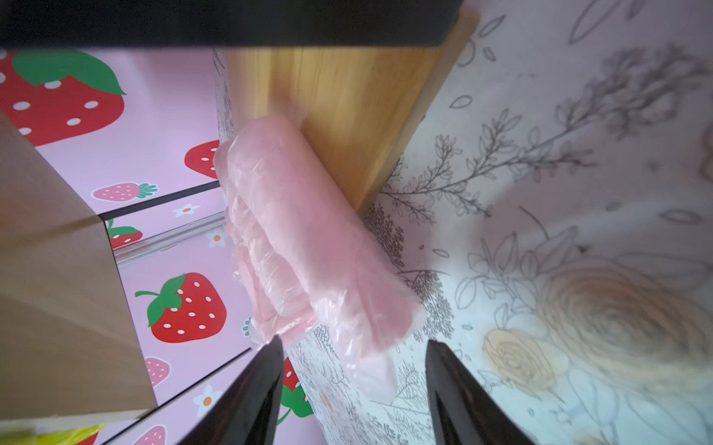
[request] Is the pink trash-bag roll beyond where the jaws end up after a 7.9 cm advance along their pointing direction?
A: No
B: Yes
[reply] A
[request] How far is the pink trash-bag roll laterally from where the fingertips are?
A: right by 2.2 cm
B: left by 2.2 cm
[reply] B
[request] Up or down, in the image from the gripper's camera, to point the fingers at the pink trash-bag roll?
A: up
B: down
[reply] A
